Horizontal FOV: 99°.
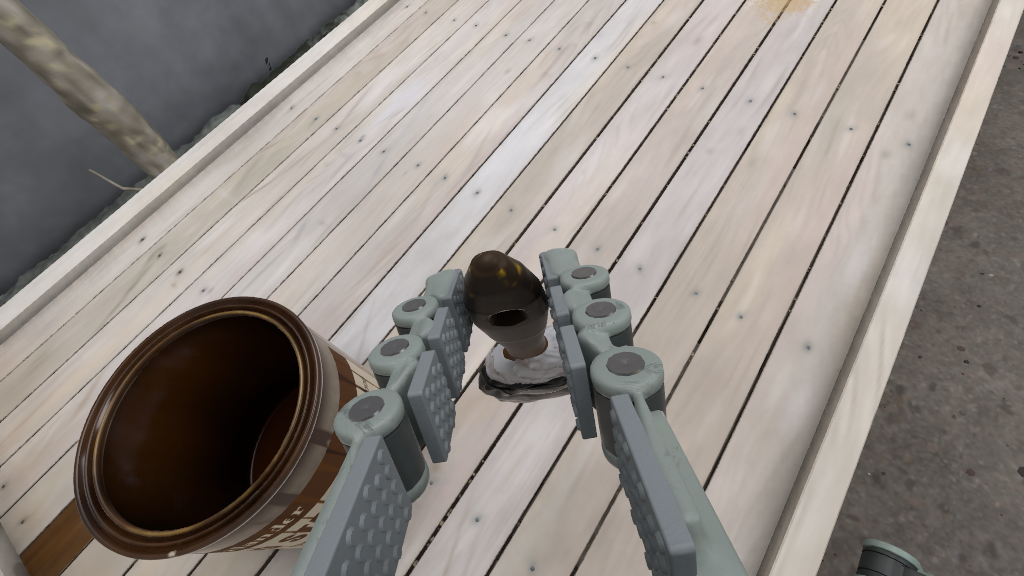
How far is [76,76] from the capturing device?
95.8 cm

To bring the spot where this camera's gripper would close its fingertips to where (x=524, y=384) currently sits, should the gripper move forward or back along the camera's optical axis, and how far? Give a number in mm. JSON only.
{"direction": "forward", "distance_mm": 88}

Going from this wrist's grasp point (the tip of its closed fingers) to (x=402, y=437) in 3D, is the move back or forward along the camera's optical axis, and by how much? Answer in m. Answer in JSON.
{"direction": "back", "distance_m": 0.054}

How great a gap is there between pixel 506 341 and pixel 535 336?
0.039 feet

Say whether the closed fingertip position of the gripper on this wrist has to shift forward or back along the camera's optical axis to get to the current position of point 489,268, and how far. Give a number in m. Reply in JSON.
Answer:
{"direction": "back", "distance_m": 0.024}

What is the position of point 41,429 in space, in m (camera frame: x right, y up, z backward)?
(-0.559, -0.168, -0.525)

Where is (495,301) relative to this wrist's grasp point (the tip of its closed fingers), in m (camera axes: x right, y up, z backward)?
(-0.003, 0.004, 0.011)

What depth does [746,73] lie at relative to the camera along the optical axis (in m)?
0.618

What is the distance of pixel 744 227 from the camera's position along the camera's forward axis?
0.503 m

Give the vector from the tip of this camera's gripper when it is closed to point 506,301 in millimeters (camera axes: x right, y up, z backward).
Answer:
(0, 4, 10)

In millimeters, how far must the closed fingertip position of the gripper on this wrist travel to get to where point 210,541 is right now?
236

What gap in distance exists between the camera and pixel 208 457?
0.389 meters

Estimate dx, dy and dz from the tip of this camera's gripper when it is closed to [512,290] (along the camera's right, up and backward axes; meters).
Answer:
(0.002, 0.007, 0.015)

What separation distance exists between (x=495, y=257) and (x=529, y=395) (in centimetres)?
15.9

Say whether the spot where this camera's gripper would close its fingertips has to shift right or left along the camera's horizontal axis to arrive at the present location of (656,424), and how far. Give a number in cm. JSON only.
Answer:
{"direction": "right", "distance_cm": 2.7}

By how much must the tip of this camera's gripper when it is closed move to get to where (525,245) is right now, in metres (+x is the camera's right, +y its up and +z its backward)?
(0.019, 0.060, -0.390)

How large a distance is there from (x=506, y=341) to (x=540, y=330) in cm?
1.4

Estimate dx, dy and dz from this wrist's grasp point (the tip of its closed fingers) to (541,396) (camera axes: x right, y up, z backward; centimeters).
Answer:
(2.0, -5.8, -12.0)

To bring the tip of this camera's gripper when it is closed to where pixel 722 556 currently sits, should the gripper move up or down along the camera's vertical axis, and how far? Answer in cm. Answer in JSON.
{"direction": "down", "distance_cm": 2.9}

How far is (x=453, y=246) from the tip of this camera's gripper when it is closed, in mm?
417
